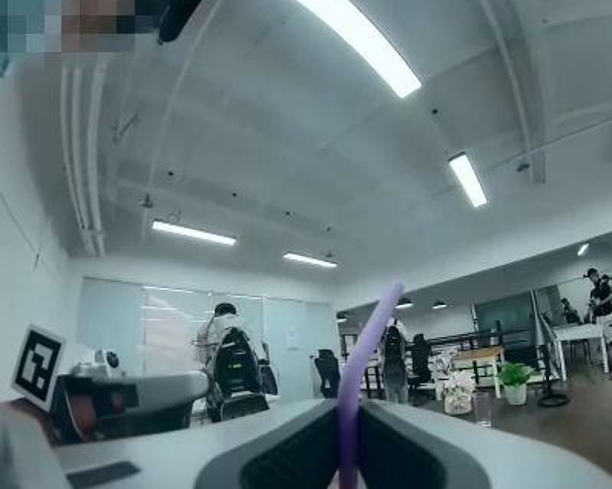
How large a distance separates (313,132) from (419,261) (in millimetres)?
3342

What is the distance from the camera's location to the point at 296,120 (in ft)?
9.391

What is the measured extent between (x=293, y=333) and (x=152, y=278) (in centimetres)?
308.6

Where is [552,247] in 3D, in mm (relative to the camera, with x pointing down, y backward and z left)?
(-172, -2538, -3988)

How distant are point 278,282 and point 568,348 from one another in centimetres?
626.2

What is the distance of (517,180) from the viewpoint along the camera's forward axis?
10.208 ft

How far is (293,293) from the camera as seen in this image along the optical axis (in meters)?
5.484

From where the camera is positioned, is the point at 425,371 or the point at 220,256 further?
the point at 220,256

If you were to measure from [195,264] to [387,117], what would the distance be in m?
4.124

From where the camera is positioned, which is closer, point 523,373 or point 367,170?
point 523,373

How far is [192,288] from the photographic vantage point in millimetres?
4298

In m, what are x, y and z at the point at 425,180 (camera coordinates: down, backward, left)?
(-1.174, -3.644, -1.980)

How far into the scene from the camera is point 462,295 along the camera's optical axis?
19.809ft

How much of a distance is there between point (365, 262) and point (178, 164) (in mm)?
4483

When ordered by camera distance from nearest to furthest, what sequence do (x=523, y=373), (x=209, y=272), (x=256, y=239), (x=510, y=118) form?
(x=523, y=373) → (x=510, y=118) → (x=209, y=272) → (x=256, y=239)

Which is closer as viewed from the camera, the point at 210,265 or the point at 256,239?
the point at 210,265

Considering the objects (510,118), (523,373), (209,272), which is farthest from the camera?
(209,272)

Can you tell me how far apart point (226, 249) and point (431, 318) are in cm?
636.8

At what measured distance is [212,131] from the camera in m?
2.926

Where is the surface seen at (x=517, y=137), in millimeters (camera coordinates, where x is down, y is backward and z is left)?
(-1727, -2423, -2867)

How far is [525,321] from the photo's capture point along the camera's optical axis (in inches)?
185.42

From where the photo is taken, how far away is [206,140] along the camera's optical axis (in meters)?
3.042

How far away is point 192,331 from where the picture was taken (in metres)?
3.956
